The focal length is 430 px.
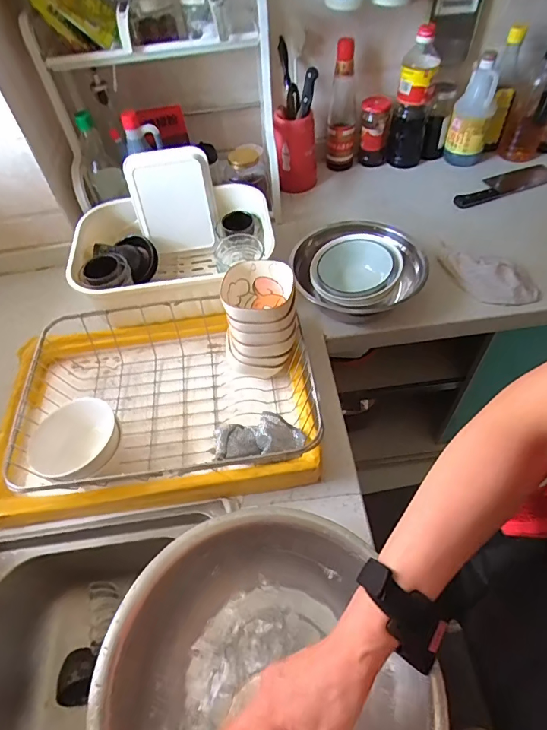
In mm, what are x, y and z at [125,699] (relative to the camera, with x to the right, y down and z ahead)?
(-135, 305, 392)

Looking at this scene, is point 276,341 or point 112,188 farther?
point 112,188

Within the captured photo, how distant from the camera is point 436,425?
1.25m

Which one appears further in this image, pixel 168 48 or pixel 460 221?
pixel 460 221

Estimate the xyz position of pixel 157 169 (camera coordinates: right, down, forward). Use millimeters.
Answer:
(-202, -340, 748)

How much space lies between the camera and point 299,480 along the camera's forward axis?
1.876 ft

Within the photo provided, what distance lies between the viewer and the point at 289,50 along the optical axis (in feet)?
2.87

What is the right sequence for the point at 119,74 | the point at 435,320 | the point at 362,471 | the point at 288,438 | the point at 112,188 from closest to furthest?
the point at 288,438 → the point at 435,320 → the point at 112,188 → the point at 119,74 → the point at 362,471

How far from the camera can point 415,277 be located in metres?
0.74

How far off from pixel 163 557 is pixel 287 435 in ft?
0.70

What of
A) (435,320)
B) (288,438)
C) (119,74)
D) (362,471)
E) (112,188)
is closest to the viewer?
(288,438)

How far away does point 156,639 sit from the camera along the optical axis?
42.7 cm

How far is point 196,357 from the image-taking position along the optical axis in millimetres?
701

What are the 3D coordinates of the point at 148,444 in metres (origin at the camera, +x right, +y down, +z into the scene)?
(-0.177, 0.113, 0.609)

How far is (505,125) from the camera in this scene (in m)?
1.00

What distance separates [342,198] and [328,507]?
29.93 inches

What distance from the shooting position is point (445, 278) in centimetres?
77.7

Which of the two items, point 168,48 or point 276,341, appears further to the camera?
point 168,48

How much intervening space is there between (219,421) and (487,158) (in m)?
0.91

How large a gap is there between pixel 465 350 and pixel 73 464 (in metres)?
0.86

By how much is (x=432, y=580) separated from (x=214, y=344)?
1.654 ft

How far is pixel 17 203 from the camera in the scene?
810mm

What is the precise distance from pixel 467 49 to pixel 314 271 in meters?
0.64
